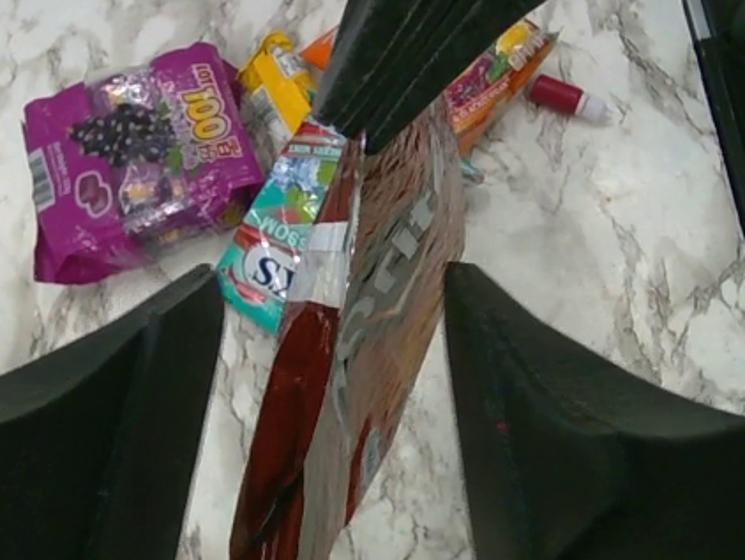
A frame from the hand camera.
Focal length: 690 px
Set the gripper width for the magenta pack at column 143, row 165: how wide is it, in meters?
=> 0.156 m.
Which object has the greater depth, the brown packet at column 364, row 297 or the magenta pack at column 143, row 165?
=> The magenta pack.
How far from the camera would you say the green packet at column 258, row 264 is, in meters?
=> 0.467 m.
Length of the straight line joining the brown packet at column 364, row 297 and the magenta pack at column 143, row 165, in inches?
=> 14.5 in.
